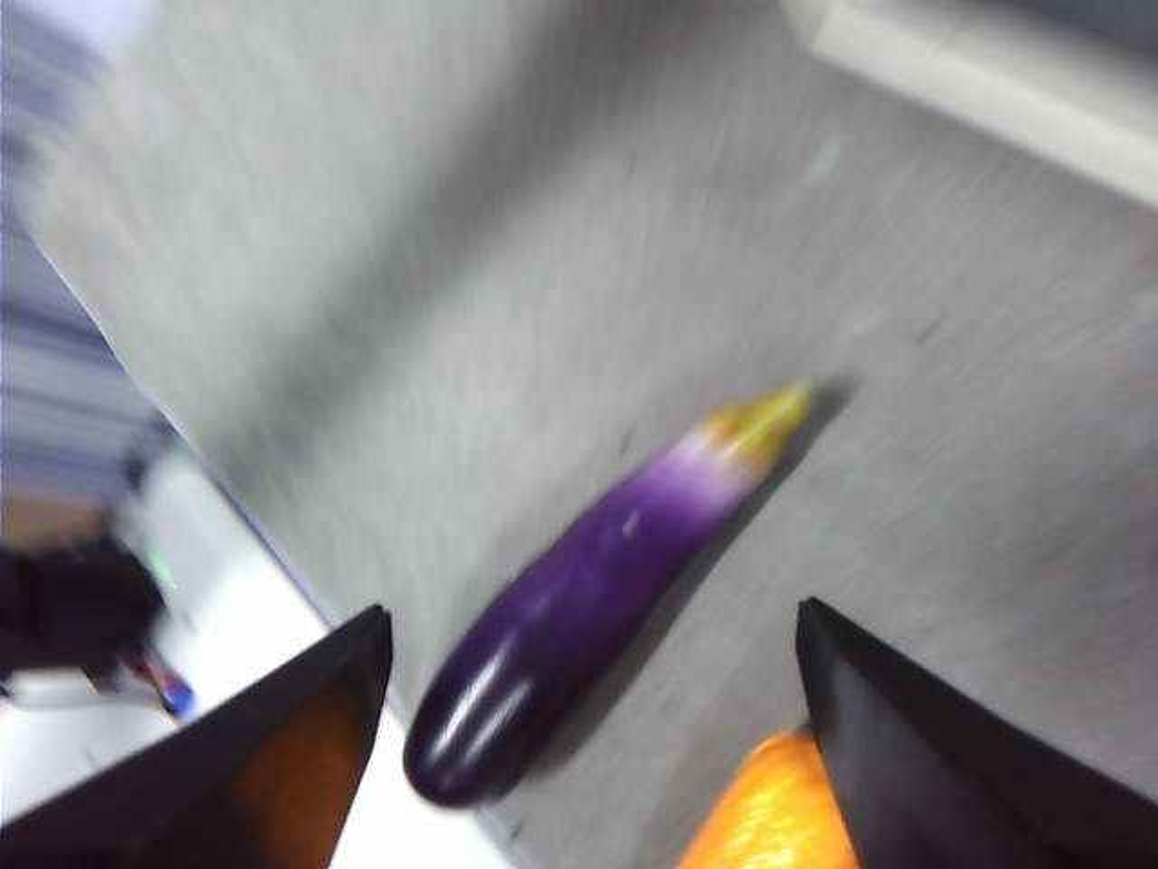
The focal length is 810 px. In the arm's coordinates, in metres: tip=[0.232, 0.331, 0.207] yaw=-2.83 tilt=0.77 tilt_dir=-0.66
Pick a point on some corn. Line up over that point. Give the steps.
Corn: pixel (769, 817)
Going straight down, the gripper lands at: (847, 634)
Gap right in the image ≈ -0.016 m
Gap up in the image ≈ -0.052 m
Image right, in the arm's axes = (cos(yaw), sin(yaw)) = (cos(-2.83), sin(-2.83)) = (-0.952, -0.307)
Image up, in the arm's axes = (-sin(yaw), cos(yaw)) = (0.307, -0.952)
Move = gap right × image right + gap up × image up = -0.016 × (-0.952, -0.307) + (-0.052) × (0.307, -0.952) = (-0.001, 0.054) m
Target = tip + move = (0.232, 0.331) + (-0.001, 0.054) = (0.231, 0.385) m
Distance to move = √((-0.001)² + 0.054²) = 0.054 m
Lined up before moving (within 0.02 m)? 0.054 ≥ 0.02, so no
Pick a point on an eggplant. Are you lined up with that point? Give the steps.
Eggplant: pixel (579, 587)
Going straight down, the gripper lands at: (847, 634)
Gap right in the image ≈ -0.086 m
Gap up in the image ≈ 0.015 m
Image right, in the arm's axes = (cos(yaw), sin(yaw)) = (cos(-2.83), sin(-2.83)) = (-0.952, -0.307)
Image up, in the arm's axes = (-sin(yaw), cos(yaw)) = (0.307, -0.952)
Move = gap right × image right + gap up × image up = -0.086 × (-0.952, -0.307) + 0.015 × (0.307, -0.952) = (0.086, 0.012) m
Target = tip + move = (0.232, 0.331) + (0.086, 0.012) = (0.318, 0.343) m
Distance to move = √(0.086² + 0.012²) = 0.087 m
Lined up (within 0.02 m)? 0.087 ≥ 0.02, so no
